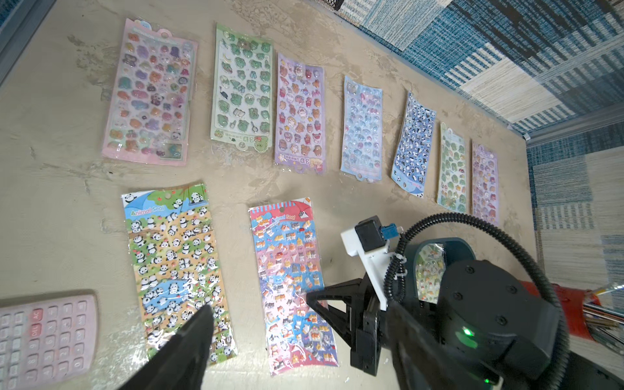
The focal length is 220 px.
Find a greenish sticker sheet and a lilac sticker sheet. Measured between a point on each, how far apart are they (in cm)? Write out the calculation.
Greenish sticker sheet: at (241, 125), depth ≈ 34.7 cm
Lilac sticker sheet: at (300, 126), depth ≈ 38.7 cm
Offset in the image plane ≈ 9.3 cm
Depth offset = 38.7 − 34.7 = 4.0 cm
Distance = √(offset in the image plane² + depth offset²) = √(9.3² + 4.0²) = 10.1 cm
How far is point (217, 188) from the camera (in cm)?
32.0
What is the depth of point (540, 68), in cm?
52.0
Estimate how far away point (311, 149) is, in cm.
38.7
